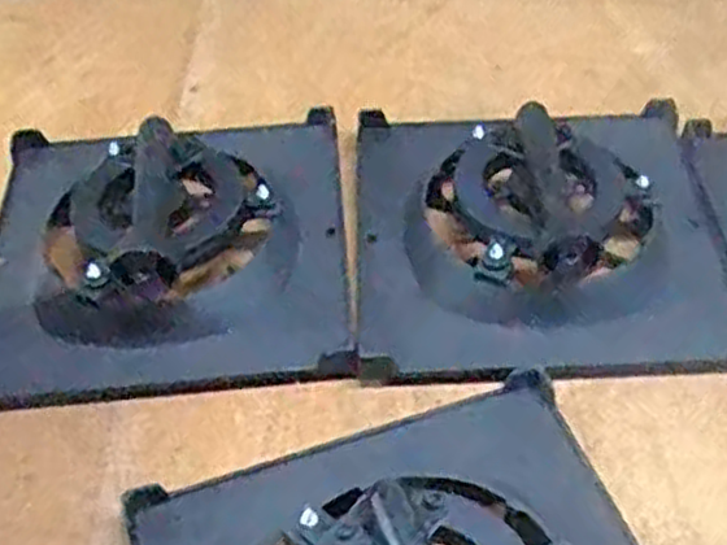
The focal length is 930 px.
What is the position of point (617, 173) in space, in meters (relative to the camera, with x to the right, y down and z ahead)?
(0.204, -0.080, 0.740)

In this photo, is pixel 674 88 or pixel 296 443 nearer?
pixel 296 443

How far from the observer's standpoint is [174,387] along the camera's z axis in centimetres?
69.9

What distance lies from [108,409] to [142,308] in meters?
0.079

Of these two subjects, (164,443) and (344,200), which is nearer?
(164,443)

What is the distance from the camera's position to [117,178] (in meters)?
0.760

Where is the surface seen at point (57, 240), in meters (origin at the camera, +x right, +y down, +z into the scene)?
(-0.253, -0.026, 0.782)

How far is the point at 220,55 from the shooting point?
3.323ft

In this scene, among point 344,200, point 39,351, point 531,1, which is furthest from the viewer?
point 531,1

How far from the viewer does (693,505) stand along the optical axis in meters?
0.608

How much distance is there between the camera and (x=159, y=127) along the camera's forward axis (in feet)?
2.516

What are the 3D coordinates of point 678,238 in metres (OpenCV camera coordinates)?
(0.248, -0.027, 0.723)

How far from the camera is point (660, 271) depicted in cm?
70.9

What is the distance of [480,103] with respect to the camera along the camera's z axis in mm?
938

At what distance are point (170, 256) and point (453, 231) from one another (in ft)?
0.739

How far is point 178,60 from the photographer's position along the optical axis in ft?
3.308

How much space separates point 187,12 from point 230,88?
156 millimetres

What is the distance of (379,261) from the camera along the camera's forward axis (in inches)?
30.07

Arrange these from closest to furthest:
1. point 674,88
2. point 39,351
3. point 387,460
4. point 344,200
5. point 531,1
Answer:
point 387,460 → point 39,351 → point 344,200 → point 674,88 → point 531,1

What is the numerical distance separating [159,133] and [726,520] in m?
0.517

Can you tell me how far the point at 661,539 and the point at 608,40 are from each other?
57.6cm

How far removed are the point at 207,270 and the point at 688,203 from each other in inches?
15.43

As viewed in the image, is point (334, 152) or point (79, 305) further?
point (334, 152)
